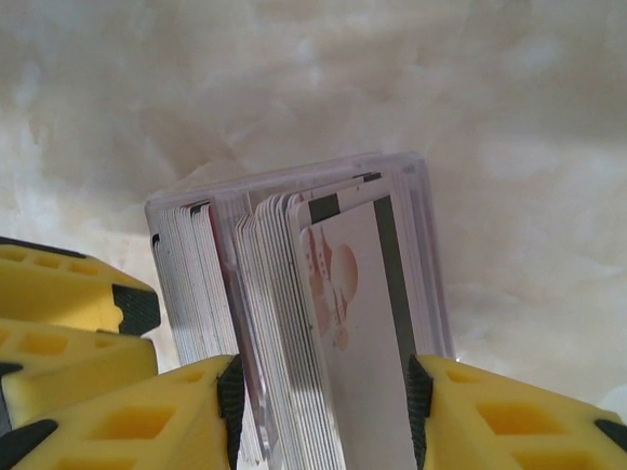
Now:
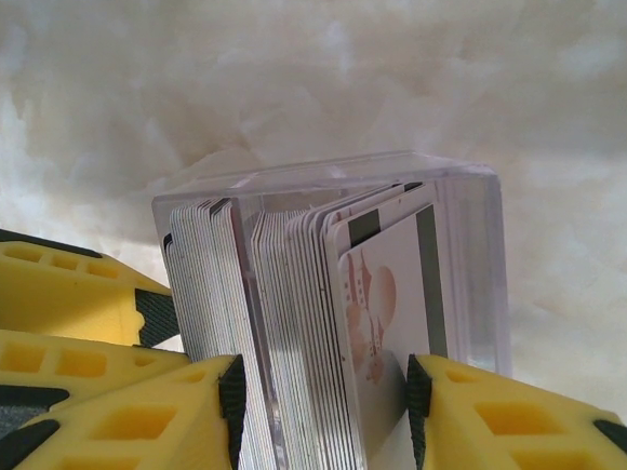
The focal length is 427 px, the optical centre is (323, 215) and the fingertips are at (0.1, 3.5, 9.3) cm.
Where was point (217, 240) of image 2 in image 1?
[198, 235]
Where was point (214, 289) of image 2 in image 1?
[197, 280]
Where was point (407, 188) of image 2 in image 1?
[366, 179]
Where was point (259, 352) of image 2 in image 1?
[239, 337]
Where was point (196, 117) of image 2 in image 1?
[187, 133]
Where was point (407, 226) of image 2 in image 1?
[365, 211]
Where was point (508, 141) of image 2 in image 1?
[465, 137]
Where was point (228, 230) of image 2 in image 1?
[207, 225]
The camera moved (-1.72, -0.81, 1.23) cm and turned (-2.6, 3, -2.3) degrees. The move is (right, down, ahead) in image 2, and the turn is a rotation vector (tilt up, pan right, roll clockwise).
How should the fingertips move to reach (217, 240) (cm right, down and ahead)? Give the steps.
Same point in image 1: (198, 235)
Lens distortion: small
With the camera's turn undone = (198, 235) rotated by (2.6, -3, 2.3) degrees = (173, 210)
Parallax in x = 173 - 217 = -44 px
Pixels from centre = 173 - 323 = -150 px
Depth = (focal length × move right - pixels from centre × move ahead) / parallax = (427 × (-1.72) - (-150) × 1.23) / (-44) = (-734.44 - (-184.5)) / (-44) = -549.94 / (-44) = 12.5 cm
Right of the camera = (x - centre x) × depth / focal length = (217 - 323) × 12.5 / 427 = -3.1 cm
Down from the camera = (y - centre y) × depth / focal length = (240 - 215) × 12.5 / 427 = 0.7 cm
From the fingertips = (right, down, depth) - fingertips = (-3.1, 0.7, 12.5) - (0.1, 3.5, 9.3) = (-3.2, -2.8, 3.2) cm
Between the fingers? no
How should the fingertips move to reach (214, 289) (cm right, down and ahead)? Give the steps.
Same point in image 1: (197, 280)
Lens distortion: small
With the camera's turn undone = (197, 280) rotated by (2.6, -3, 2.3) degrees = (171, 256)
Parallax in x = 171 - 214 = -43 px
Pixels from centre = 171 - 323 = -152 px
Depth = (focal length × move right - pixels from centre × move ahead) / parallax = (427 × (-1.72) - (-152) × 1.23) / (-43) = (-734.44 - (-186.96)) / (-43) = -547.48 / (-43) = 12.7 cm
Right of the camera = (x - centre x) × depth / focal length = (214 - 323) × 12.7 / 427 = -3.2 cm
Down from the camera = (y - centre y) × depth / focal length = (289 - 215) × 12.7 / 427 = 2.2 cm
From the fingertips = (right, down, depth) - fingertips = (-3.2, 2.2, 12.7) - (0.1, 3.5, 9.3) = (-3.3, -1.3, 3.4) cm
Between the fingers? no
